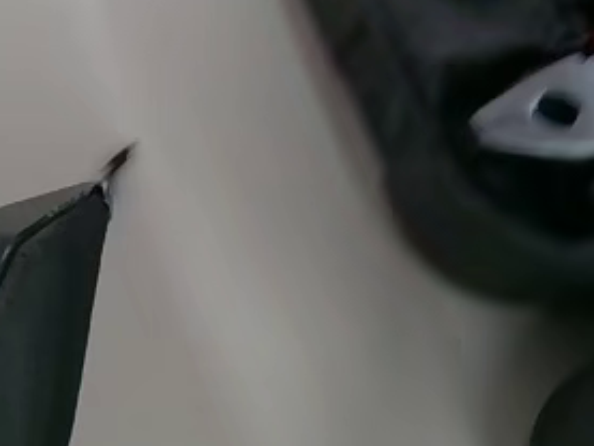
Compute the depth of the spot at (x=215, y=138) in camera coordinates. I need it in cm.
15.7
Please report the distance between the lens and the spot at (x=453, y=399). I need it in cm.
14.9
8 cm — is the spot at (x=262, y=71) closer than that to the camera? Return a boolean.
False
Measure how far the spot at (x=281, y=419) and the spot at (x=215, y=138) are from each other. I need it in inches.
2.1
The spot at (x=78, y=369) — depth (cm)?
9.3
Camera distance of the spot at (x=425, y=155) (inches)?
5.7
